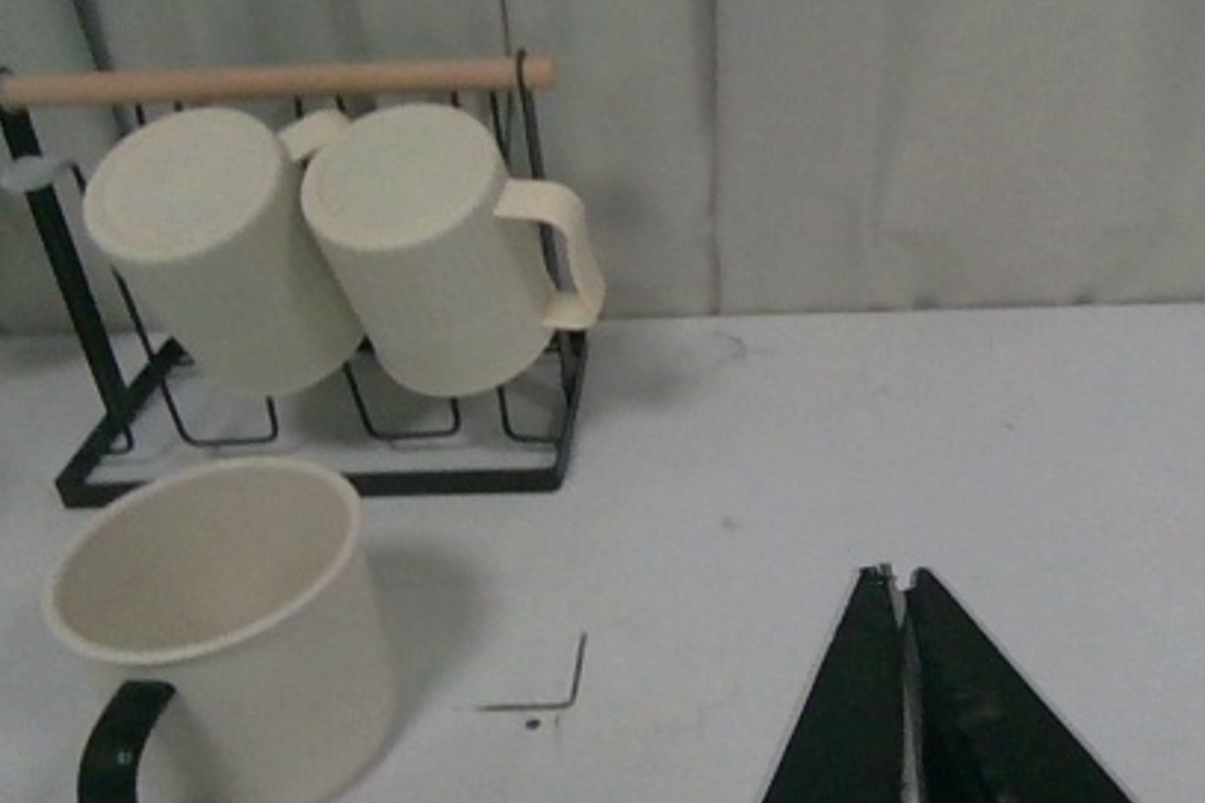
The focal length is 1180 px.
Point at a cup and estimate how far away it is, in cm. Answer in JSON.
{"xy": [214, 600], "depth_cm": 41.3}
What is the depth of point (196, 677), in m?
0.330
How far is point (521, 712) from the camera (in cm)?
42.0
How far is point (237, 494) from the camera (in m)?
0.400
